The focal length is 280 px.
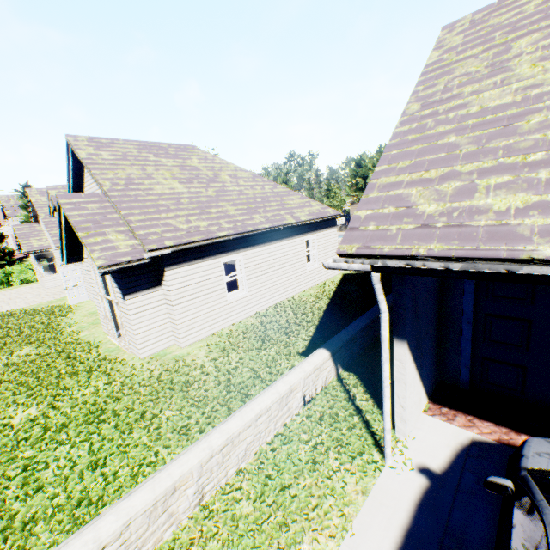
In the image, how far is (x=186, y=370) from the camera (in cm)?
782

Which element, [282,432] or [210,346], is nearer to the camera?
[282,432]

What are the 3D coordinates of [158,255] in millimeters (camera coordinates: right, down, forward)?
(-3404, -565, 8039)

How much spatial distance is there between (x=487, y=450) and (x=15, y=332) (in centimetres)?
1788

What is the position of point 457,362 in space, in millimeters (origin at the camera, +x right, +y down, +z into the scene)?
(3844, 1836, 5789)

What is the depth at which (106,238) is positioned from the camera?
26.6 feet

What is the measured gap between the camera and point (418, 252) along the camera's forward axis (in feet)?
10.5

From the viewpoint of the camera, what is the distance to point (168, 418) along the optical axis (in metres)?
5.98

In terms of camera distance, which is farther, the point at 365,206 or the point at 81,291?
the point at 81,291

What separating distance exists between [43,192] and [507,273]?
28.3 m

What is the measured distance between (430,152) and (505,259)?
2.24 m

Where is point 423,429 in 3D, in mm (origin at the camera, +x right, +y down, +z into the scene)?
(2676, 2785, 4965)

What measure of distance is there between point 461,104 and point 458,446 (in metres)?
5.59

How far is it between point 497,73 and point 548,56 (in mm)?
591

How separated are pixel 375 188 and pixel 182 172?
9.95m

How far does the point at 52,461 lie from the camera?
5250 mm

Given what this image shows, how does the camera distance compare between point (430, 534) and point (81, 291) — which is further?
point (81, 291)

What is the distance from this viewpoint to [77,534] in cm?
315

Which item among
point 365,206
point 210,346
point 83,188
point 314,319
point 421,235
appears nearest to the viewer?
point 421,235

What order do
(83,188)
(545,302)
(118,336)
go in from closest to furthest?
(545,302) < (118,336) < (83,188)

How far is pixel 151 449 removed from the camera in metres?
5.29

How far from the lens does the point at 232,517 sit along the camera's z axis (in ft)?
12.8

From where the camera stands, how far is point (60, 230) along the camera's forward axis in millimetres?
9594
